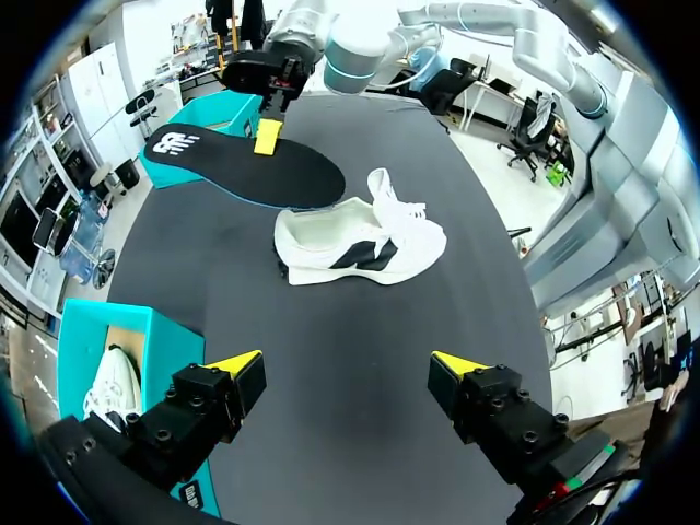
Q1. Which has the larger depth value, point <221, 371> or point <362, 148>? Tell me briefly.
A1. I think point <362, 148>.

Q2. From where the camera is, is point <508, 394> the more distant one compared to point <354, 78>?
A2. no

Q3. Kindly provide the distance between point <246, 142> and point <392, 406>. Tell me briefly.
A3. Estimated: 39.3cm.

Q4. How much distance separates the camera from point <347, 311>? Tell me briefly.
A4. Roughly 35.8cm from the viewpoint.

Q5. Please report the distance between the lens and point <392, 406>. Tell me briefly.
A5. 29.1cm from the camera.

